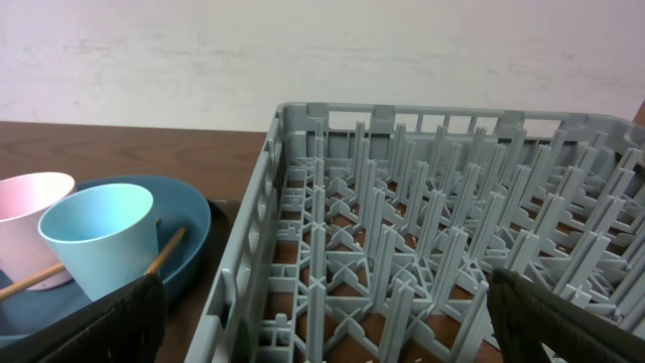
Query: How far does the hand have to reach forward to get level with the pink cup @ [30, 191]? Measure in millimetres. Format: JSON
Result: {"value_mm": 188}
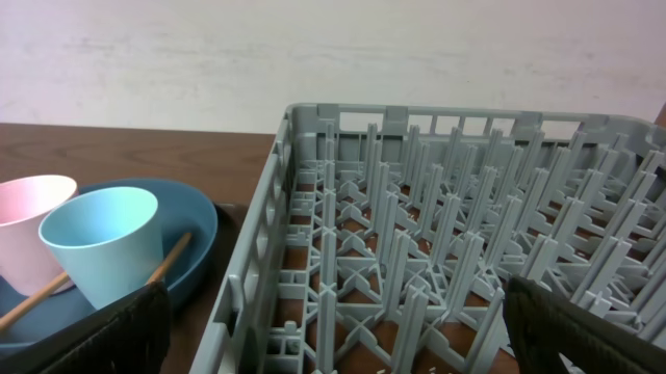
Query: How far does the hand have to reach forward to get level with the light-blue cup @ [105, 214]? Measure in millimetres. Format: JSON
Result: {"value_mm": 172}
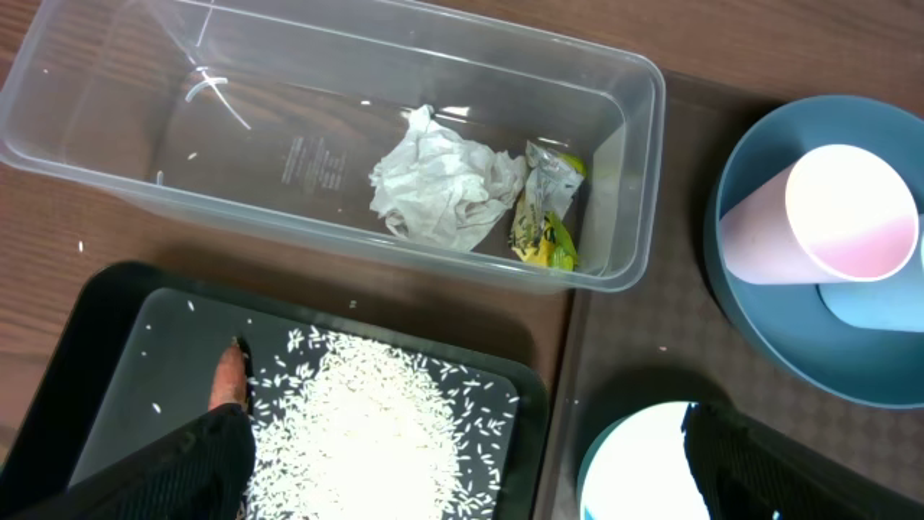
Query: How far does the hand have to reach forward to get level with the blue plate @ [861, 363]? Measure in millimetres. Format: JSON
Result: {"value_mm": 180}
